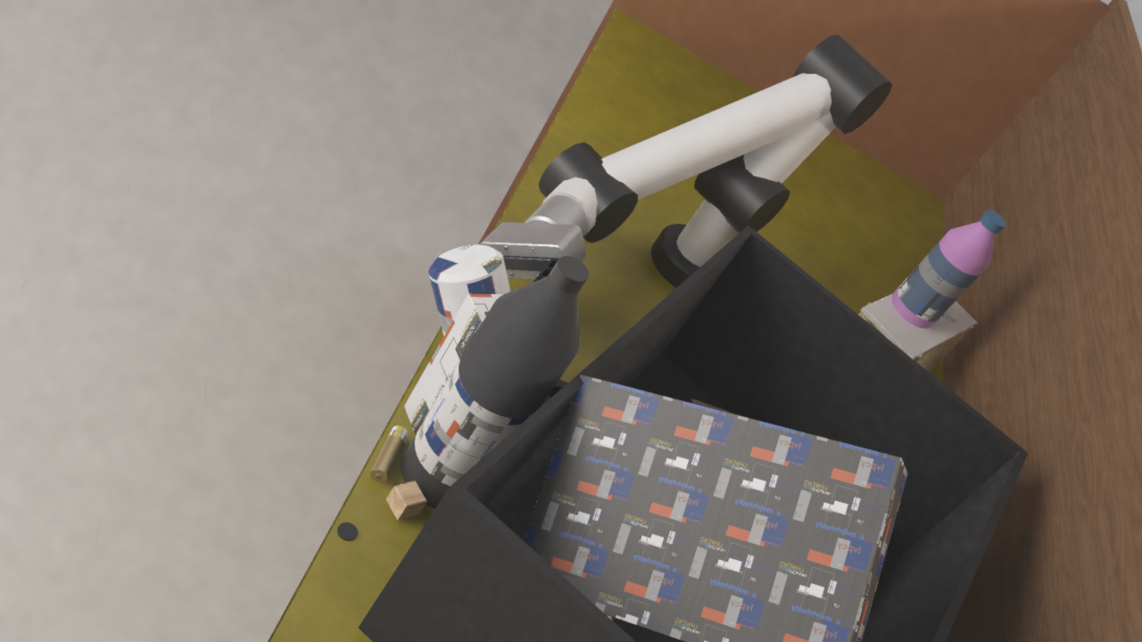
How far is the battery at pixel (389, 454) from me, looking through this camera? Answer: 1.22 m.
How far is the coin at pixel (347, 531) from me, looking through this camera? Answer: 1.15 m.
How far is the bottle at pixel (947, 271) from me, looking through this camera? Answer: 1.61 m.
How far is the box at pixel (714, 520) from me, looking through this camera? Answer: 1.03 m.
How far is the spot at pixel (905, 104) from me, looking through this camera? Answer: 2.12 m.
How far is the spot at pixel (533, 192) from me, looking through this camera? Answer: 1.66 m.
Is the spot at pixel (545, 191) nearer to the point the photo was taken from than the spot at pixel (1008, 290)? (Y/N) Answer: Y.
